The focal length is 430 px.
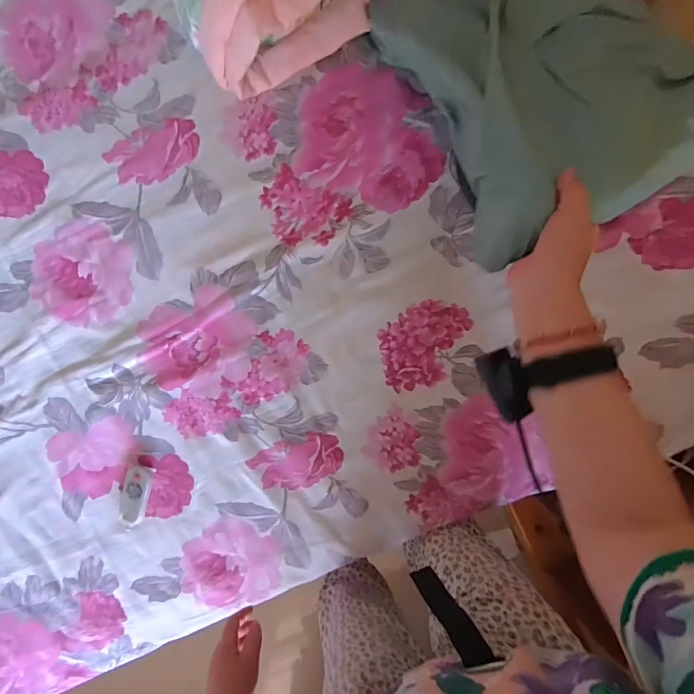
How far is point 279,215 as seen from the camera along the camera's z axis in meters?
0.689

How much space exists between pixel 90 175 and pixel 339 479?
63.4cm

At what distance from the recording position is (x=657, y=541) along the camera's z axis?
311 millimetres

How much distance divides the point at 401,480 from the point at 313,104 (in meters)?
0.618

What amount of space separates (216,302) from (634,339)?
67.3cm

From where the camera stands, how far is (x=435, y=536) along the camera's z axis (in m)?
0.713

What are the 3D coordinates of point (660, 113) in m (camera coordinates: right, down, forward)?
(0.308, -0.230, 0.455)

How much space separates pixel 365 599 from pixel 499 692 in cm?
53.8

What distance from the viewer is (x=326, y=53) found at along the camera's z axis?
25.87 inches

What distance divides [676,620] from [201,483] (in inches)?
25.02

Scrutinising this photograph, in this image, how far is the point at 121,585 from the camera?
2.302ft

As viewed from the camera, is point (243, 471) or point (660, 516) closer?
point (660, 516)

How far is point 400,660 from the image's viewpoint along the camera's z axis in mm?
605

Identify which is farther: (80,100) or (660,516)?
(80,100)

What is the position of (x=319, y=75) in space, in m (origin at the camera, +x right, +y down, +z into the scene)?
(-0.047, -0.425, 0.692)

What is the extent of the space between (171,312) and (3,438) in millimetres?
361

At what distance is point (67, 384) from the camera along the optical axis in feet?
2.244

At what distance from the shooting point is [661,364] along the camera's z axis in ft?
2.291

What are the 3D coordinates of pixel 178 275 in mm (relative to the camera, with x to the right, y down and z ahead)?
(-278, -113, 684)

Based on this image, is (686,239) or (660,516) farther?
(686,239)

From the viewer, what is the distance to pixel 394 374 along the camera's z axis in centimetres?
70.7
